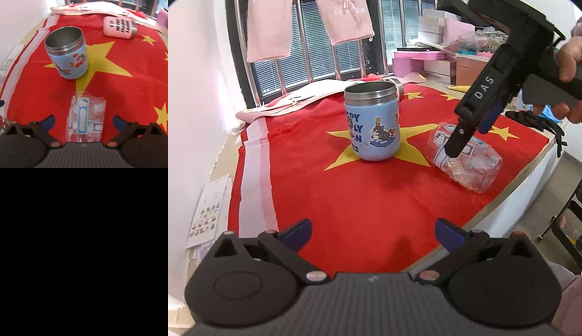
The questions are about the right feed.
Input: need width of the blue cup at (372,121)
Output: 7.4 cm
